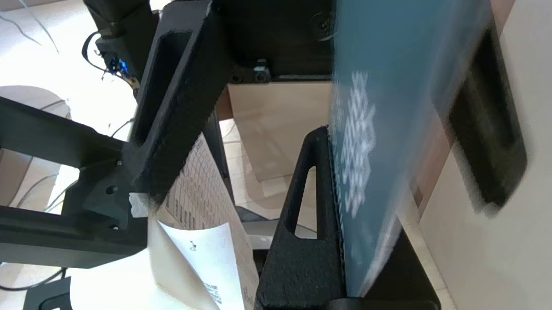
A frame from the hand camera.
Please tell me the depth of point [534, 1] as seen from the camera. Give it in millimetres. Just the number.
388
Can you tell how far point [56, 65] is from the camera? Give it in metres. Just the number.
1.659
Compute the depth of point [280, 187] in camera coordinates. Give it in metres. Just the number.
1.155
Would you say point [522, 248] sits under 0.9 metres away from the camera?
yes
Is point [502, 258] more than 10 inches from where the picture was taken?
yes
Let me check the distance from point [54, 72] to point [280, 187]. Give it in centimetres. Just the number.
126.2
